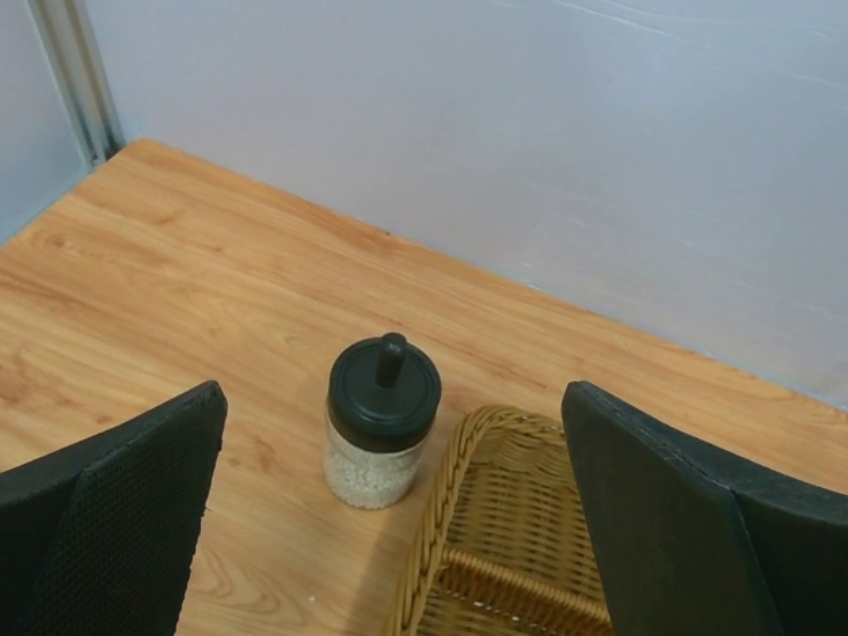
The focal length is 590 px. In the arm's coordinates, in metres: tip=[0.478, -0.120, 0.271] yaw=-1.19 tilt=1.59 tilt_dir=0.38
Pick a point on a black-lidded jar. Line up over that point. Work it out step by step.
Black-lidded jar: at (386, 377)
Going straight down, the gripper lands at: (339, 631)
Gap right in the image ≈ 0.008 m
Gap up in the image ≈ 0.094 m
Image right, in the arm's axes = (cos(yaw), sin(yaw)) = (cos(-1.19), sin(-1.19)) = (0.372, -0.928)
Image up, in the arm's axes = (-sin(yaw), cos(yaw)) = (0.928, 0.372)
Move = gap right · image right + gap up · image up = 0.008 · (0.372, -0.928) + 0.094 · (0.928, 0.372) = (0.090, 0.028) m
Target = tip + move = (0.478, -0.120) + (0.090, 0.028) = (0.568, -0.092) m
Distance to move = √(0.090² + 0.028²) = 0.094 m
Lined up before moving (within 0.02 m)? 0.094 ≥ 0.02, so no
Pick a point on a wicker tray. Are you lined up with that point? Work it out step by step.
Wicker tray: at (501, 578)
Going straight down, the gripper lands at: (339, 631)
Gap right in the image ≈ 0.081 m
Gap up in the image ≈ 0.016 m
Image right, in the arm's axes = (cos(yaw), sin(yaw)) = (cos(-1.19), sin(-1.19)) = (0.372, -0.928)
Image up, in the arm's axes = (-sin(yaw), cos(yaw)) = (0.928, 0.372)
Move = gap right · image right + gap up · image up = 0.081 · (0.372, -0.928) + 0.016 · (0.928, 0.372) = (0.045, -0.069) m
Target = tip + move = (0.478, -0.120) + (0.045, -0.069) = (0.523, -0.189) m
Distance to move = √(0.045² + (-0.069)²) = 0.082 m
Lined up (within 0.02 m)? 0.082 ≥ 0.02, so no
